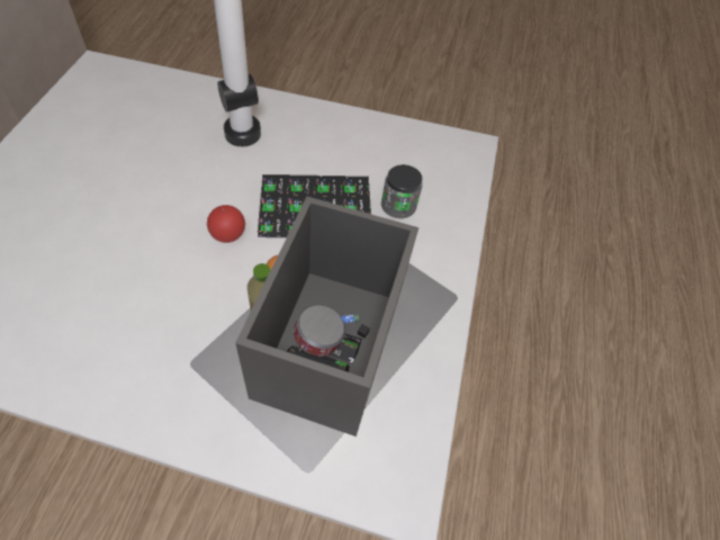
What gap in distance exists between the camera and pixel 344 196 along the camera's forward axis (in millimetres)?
1185

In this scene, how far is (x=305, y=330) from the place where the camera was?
0.87 m

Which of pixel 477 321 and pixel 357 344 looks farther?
pixel 477 321

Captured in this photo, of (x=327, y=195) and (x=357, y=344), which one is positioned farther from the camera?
(x=327, y=195)

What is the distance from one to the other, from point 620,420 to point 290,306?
1176mm

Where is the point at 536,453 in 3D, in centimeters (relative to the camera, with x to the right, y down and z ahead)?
(50.1, 52.7, 155.9)

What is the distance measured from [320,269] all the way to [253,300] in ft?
0.61

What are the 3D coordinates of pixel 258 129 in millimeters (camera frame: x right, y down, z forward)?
(-249, -342, 1272)

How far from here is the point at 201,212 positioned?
3.785ft

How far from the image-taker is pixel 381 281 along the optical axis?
103.0 centimetres

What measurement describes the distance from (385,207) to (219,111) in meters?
0.53

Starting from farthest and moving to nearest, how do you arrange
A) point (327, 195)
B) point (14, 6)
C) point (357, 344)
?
point (14, 6) > point (327, 195) > point (357, 344)

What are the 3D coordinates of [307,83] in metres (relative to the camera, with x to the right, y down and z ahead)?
(-0.245, -0.865, 2.437)

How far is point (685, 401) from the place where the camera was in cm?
169.9

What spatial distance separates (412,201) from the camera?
3.761 feet

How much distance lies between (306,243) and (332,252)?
59mm

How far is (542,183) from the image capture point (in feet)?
7.17

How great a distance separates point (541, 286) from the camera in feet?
6.22

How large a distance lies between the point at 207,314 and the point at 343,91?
169.3cm

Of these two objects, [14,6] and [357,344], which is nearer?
[357,344]

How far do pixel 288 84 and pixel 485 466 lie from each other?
1.81 metres

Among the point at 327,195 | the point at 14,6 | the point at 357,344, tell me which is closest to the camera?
the point at 357,344

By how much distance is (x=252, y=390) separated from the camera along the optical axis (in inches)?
34.70
